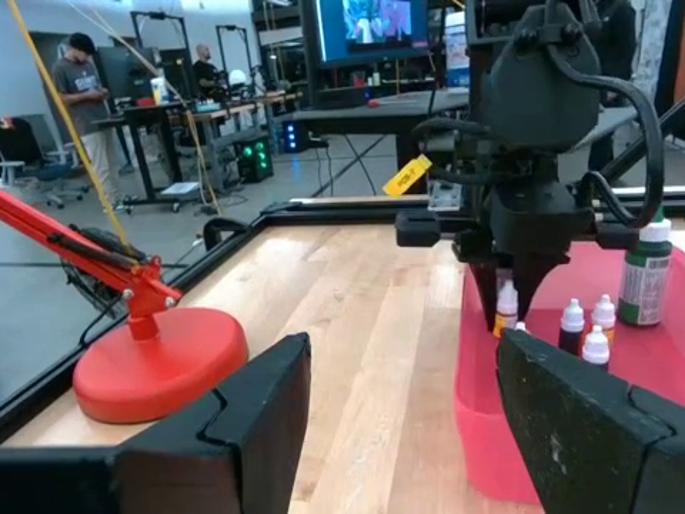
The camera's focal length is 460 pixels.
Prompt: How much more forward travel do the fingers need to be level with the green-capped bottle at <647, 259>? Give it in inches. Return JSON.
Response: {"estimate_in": 10.8}

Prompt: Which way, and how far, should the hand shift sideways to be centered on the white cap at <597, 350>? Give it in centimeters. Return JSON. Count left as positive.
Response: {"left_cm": -16.5}

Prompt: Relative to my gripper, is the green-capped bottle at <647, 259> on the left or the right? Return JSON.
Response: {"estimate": "right"}

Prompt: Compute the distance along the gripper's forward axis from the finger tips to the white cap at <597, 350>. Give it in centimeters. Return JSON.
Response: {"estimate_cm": 19.9}

